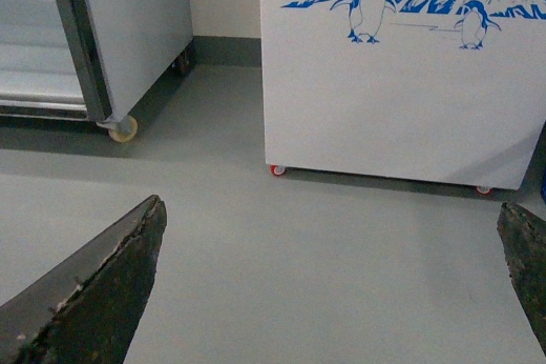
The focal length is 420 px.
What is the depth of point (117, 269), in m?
0.077
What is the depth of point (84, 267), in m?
0.073
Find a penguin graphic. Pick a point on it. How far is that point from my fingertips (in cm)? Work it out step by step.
Where the fingertips would meet: pixel (330, 214), depth ≈ 10.2 cm
Penguin graphic: pixel (475, 20), depth ≈ 64.2 cm
Ahead = object depth − fingertip depth = 64.2 − 10.2 = 54.0 cm
Right of the fingertips ≈ 27.0 cm
Down from the fingertips ≈ -18.4 cm
Straight-line distance = √(ahead² + right² + down²) = √(54.0² + 27.0² + (-18.4)²) = 63.1 cm
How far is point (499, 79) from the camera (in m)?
0.687
